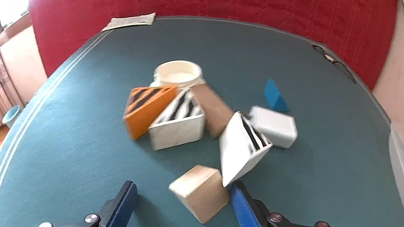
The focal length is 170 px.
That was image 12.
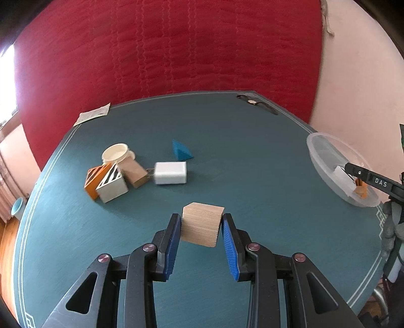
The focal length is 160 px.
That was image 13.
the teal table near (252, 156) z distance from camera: 27 cm
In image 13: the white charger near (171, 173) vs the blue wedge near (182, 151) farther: the blue wedge
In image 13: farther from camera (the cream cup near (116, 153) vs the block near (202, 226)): the cream cup
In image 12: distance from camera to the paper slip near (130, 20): 41 cm
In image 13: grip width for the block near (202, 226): 3 cm
